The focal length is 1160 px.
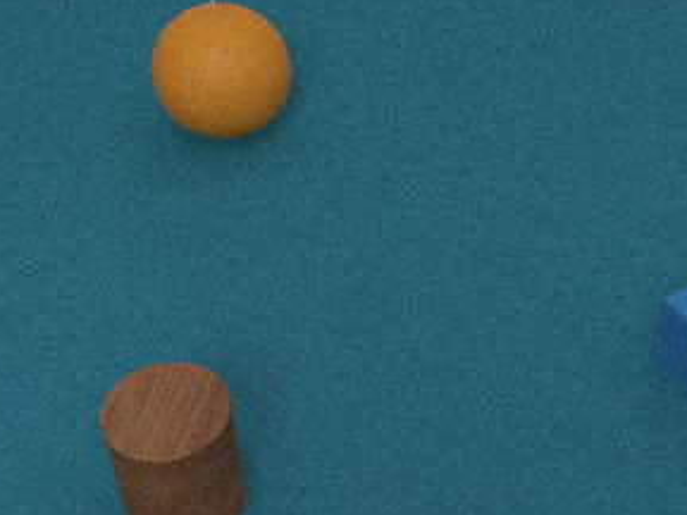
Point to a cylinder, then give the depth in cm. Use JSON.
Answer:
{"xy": [175, 454], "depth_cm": 44.4}

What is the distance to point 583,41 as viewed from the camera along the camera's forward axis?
751mm

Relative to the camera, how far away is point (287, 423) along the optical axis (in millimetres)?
531

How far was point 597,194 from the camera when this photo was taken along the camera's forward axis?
0.64 meters

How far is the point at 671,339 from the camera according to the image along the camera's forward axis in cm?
53.1

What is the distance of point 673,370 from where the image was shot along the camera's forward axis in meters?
0.54

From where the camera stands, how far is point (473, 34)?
2.492 ft

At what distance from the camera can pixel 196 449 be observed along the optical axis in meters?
0.45
